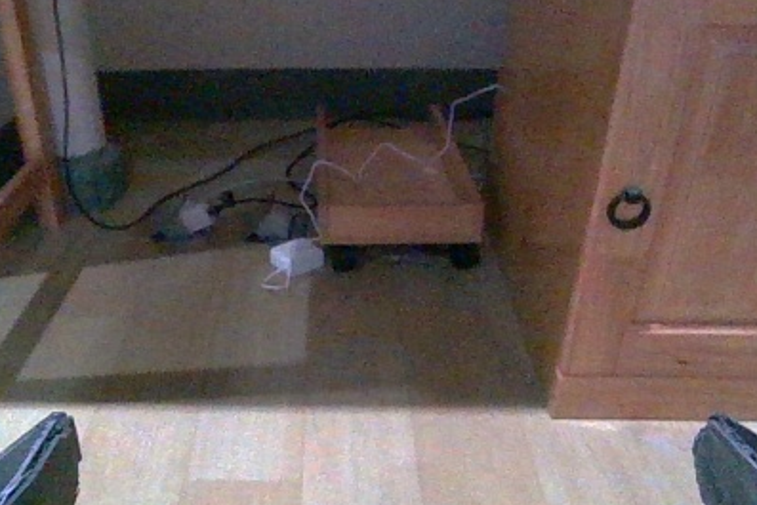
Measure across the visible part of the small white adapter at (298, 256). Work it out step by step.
True span ≈ 7.9 cm
Edges: (274, 265), (321, 248)
Span in pixels = √((321 - 274)² + (265 - 248)²) = 50 px
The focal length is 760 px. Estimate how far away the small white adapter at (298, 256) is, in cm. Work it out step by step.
Depth = focal length × true span / span in pixels = 760 × 7.9 / 50 = 120.1 cm
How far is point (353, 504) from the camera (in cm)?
79.4
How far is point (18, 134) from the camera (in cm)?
137.0
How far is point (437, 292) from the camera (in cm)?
112.3
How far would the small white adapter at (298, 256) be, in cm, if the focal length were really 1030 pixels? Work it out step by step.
Depth = focal length × true span / span in pixels = 1030 × 7.9 / 50 = 162.7 cm
